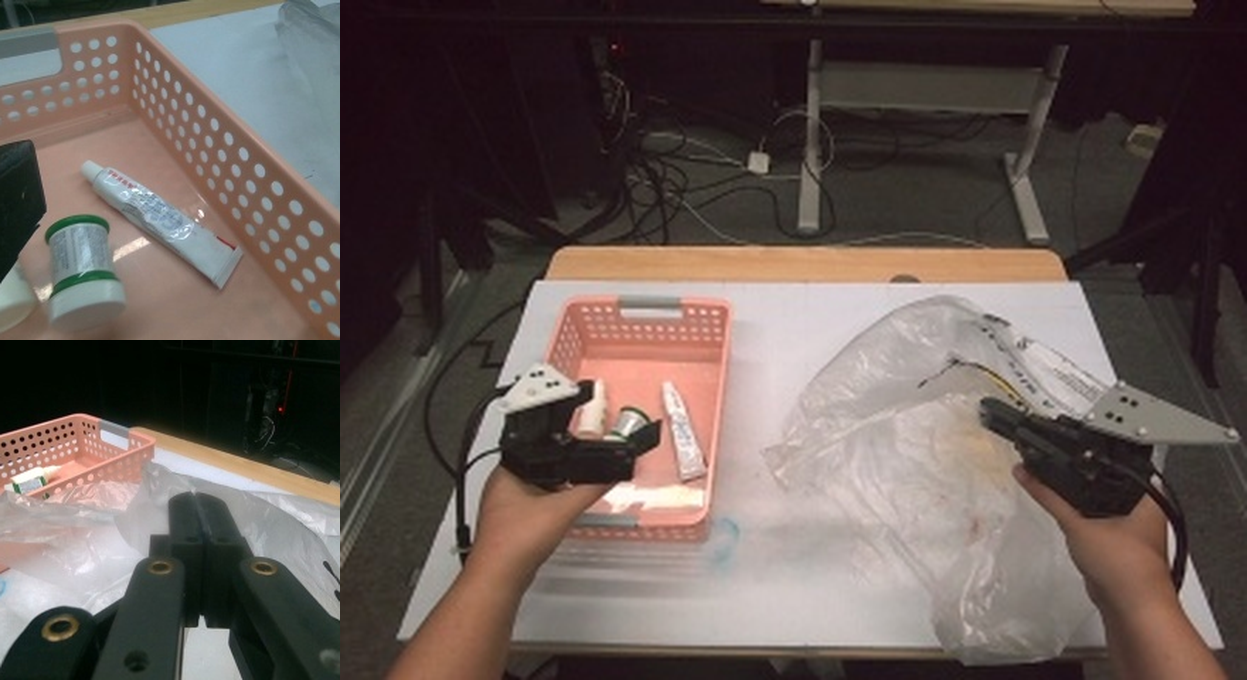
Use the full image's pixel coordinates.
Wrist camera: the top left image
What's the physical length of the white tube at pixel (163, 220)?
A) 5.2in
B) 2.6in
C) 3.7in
A) 5.2in
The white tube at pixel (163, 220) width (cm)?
2.5cm
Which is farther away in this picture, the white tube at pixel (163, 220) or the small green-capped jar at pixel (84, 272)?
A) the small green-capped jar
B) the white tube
B) the white tube
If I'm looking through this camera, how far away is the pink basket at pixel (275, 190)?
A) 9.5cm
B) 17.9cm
B) 17.9cm
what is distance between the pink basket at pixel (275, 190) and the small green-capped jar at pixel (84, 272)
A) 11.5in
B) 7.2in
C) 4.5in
C) 4.5in
